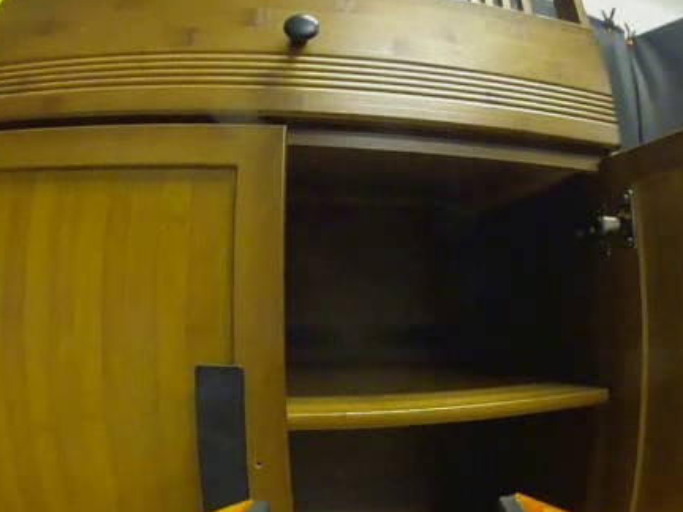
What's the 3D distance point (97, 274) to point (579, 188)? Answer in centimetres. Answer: 41.8 cm
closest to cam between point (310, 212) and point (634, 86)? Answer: Point (310, 212)
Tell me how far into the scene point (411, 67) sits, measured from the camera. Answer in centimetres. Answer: 38.0 cm
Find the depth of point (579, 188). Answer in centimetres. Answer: 43.5 cm
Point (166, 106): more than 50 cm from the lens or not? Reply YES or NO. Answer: NO
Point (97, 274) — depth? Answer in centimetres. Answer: 32.3 cm
